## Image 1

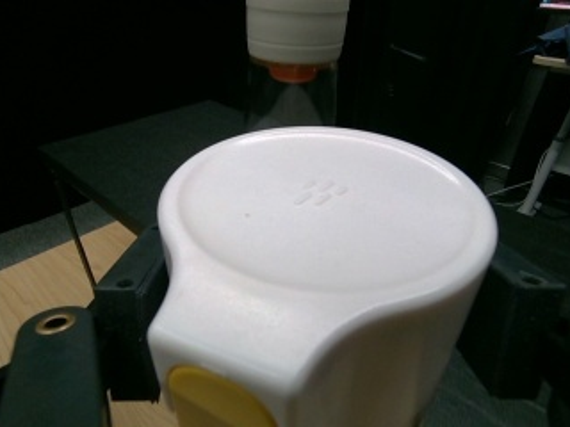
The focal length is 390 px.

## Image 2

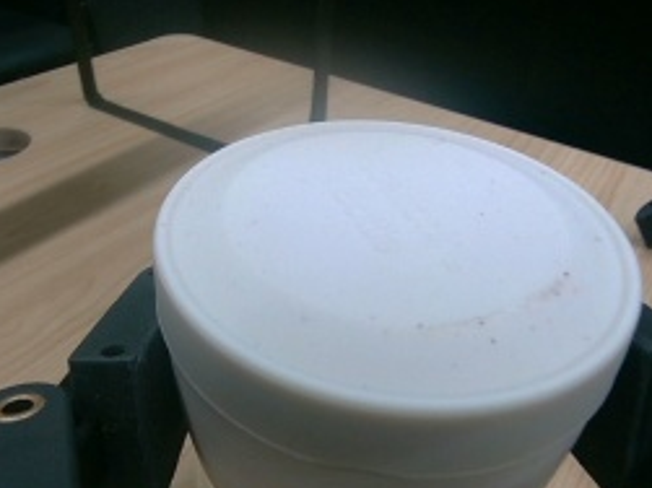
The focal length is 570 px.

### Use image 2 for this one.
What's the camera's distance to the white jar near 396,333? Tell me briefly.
Somewhere near 62 mm.

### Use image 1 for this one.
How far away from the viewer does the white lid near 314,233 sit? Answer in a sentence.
The depth is 69 mm.

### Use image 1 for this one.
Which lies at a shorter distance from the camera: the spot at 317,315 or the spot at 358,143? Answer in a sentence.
The spot at 317,315 is nearer.

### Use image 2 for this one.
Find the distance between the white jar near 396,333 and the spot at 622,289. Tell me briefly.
roughly 29 mm

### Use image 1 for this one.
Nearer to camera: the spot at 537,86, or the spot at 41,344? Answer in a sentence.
I'd say the spot at 41,344.

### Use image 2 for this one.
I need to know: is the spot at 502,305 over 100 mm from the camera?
no

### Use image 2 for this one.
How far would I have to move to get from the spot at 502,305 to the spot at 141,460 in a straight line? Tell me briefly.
About 50 mm apart.

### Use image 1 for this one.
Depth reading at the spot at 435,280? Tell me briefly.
61 mm, roughly.

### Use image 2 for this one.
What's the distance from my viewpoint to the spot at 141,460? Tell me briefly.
About 73 mm.

